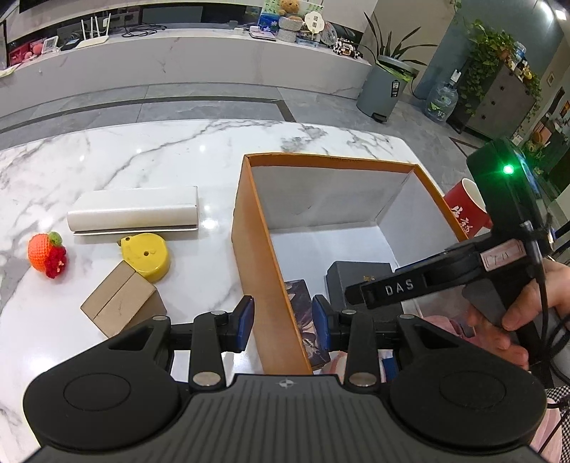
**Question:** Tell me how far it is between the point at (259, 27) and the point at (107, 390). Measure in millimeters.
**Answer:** 1675

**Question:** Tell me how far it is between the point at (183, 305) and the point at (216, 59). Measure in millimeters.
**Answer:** 1380

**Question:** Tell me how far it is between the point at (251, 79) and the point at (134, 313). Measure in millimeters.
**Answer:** 1475

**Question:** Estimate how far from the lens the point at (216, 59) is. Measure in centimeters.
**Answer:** 113.8

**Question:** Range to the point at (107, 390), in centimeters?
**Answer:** 4.7

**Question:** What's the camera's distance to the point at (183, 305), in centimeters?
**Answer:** 22.6

